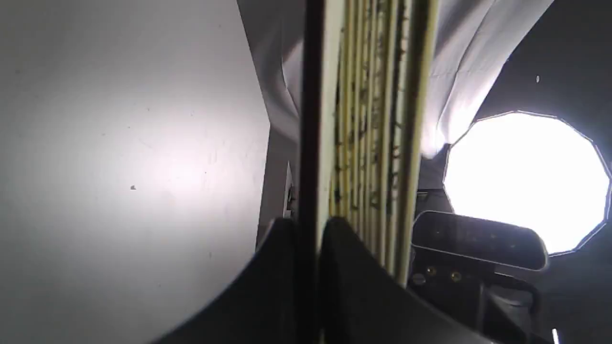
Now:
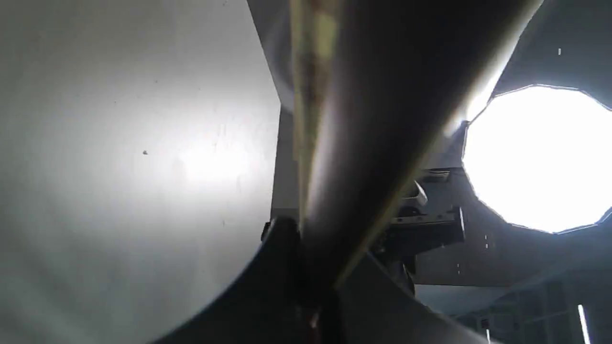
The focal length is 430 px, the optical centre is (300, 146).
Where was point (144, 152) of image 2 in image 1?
[132, 187]
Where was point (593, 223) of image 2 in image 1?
[570, 250]
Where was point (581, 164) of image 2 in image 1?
[559, 190]
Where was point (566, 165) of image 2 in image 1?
[544, 191]
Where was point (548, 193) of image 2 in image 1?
[526, 218]
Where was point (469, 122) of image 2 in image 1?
[451, 145]
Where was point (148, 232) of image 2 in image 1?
[132, 274]
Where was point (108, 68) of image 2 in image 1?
[99, 97]
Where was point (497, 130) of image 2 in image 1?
[478, 154]
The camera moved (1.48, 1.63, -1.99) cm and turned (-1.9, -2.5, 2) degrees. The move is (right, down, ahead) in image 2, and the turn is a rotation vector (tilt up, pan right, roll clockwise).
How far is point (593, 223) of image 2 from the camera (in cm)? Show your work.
In image 1: (570, 250)
Lens distortion: small
Corrected for the turn = (570, 250) rotated by (1.9, 2.5, -2) degrees = (598, 228)
Parallax in x = 598 − 593 = 5 px, too small to triangulate
Depth ≈ 263.4 cm
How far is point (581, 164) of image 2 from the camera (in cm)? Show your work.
In image 1: (559, 190)
Lens distortion: small
Corrected for the turn = (559, 190) rotated by (1.9, 2.5, -2) degrees = (586, 167)
Parallax in x = 586 − 581 = 5 px, too small to triangulate
Depth ≈ 267.1 cm
